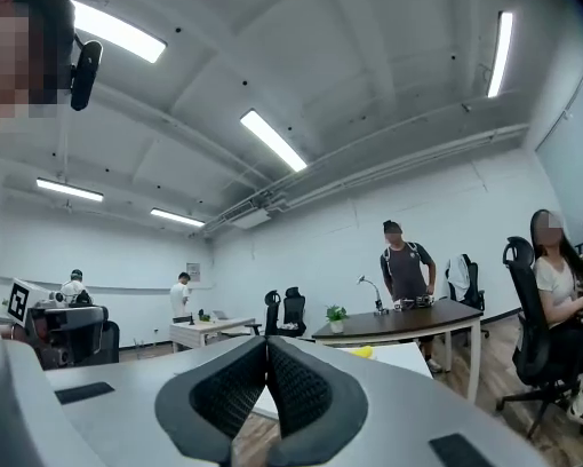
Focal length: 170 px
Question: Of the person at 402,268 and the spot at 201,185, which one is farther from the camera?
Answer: The spot at 201,185

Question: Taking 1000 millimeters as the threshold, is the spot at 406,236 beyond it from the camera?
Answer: Yes

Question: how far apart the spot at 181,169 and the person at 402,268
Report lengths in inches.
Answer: 158.4 inches

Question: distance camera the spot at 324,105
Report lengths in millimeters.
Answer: 2682 millimeters

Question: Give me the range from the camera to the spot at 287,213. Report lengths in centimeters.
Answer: 436.0 centimeters

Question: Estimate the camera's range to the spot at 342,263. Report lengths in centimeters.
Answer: 337.2 centimeters

